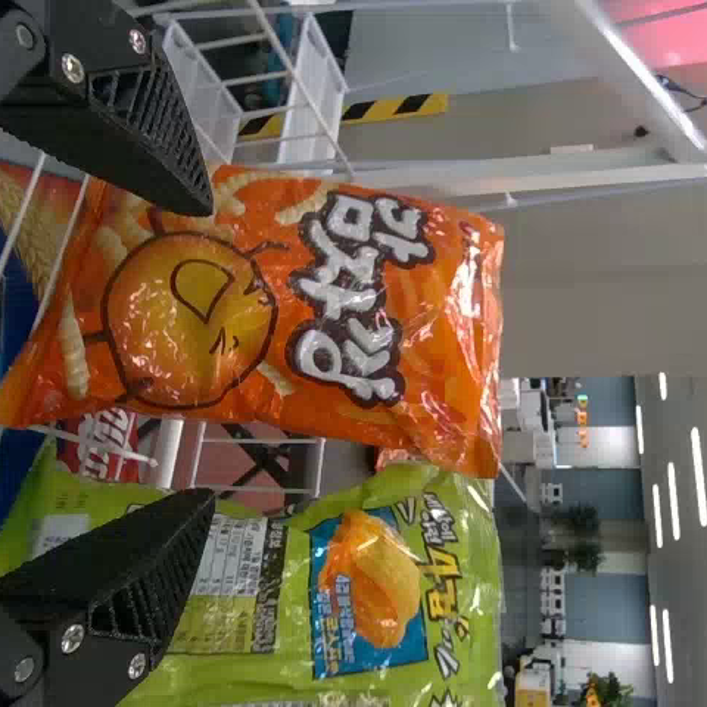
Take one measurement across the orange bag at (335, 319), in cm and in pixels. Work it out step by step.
True span ≈ 21.1 cm
Edge pixels: (56, 289), (500, 337)
Span in the image = sqrt((500 - 56)^2 + (337 - 289)^2) = 447 px
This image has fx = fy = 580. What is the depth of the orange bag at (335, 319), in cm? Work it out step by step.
Depth = focal length * true span / span in the image = 580 * 21.1 / 447 = 27.4 cm
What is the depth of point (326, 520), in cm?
25.3
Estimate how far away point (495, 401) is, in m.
0.302
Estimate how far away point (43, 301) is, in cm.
27.4
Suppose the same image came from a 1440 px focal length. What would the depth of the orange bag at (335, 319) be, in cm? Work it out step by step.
Depth = focal length * true span / span in the image = 1440 * 21.1 / 447 = 68.0 cm
